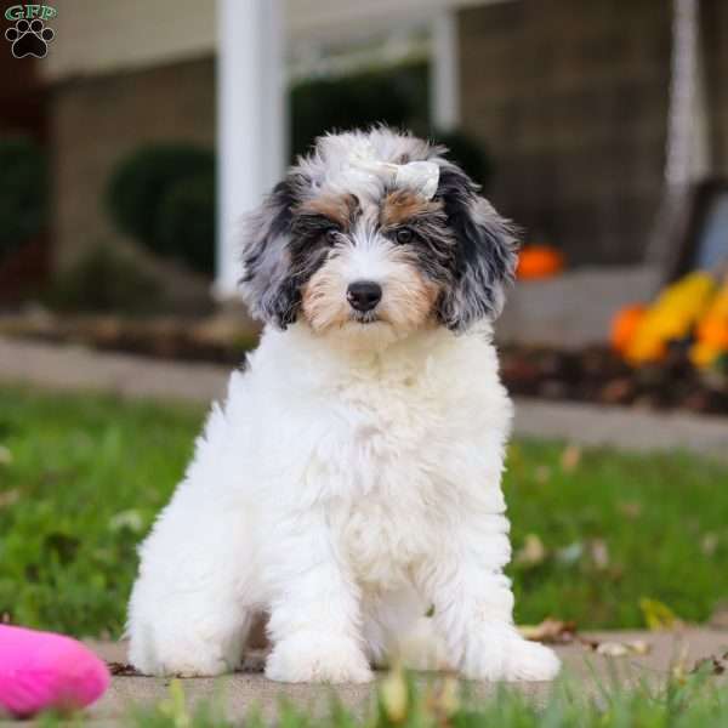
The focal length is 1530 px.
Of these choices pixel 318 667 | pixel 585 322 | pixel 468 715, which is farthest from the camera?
pixel 585 322

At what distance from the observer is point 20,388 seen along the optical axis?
1090cm

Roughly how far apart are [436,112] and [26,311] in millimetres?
5232

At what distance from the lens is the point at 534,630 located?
4.93m

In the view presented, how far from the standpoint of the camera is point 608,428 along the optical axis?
9.23 meters

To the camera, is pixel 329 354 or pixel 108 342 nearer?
pixel 329 354

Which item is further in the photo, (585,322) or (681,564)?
(585,322)

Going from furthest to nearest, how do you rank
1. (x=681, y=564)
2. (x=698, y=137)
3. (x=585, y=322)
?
(x=698, y=137) > (x=585, y=322) > (x=681, y=564)

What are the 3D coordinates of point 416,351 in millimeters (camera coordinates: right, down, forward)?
(133, -32, 3857)

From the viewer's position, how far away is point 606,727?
2836 mm

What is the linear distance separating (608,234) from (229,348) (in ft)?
16.2

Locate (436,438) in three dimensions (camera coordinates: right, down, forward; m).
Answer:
(0.18, 0.18, 3.79)

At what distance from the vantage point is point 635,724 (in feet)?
9.20

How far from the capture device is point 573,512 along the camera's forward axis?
6.77 metres

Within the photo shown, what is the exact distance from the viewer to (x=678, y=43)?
1475 centimetres

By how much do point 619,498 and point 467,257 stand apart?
11.4 feet

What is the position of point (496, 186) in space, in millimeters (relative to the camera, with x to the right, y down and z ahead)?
(1376, -1841, 15883)

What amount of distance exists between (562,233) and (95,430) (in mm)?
7990

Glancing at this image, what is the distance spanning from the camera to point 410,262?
369cm

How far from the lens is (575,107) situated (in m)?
15.5

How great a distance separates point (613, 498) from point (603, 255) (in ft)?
28.0

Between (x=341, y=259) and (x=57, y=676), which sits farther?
(x=341, y=259)

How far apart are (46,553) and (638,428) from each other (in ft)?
14.8
